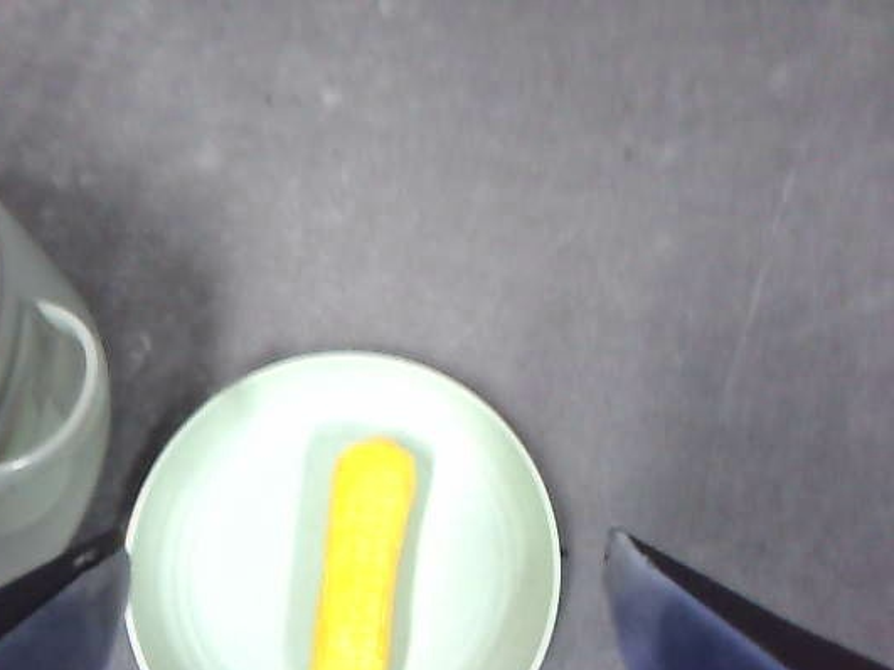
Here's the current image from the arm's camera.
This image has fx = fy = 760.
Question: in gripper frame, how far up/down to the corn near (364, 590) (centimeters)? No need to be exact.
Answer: 12 cm down

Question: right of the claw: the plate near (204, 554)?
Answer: no

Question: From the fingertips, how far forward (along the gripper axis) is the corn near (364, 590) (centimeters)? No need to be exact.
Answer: 16 cm

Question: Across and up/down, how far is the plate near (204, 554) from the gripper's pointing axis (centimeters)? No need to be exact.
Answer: 8 cm to the left and 13 cm down

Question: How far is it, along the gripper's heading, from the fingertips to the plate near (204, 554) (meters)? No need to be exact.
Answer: 0.21 m

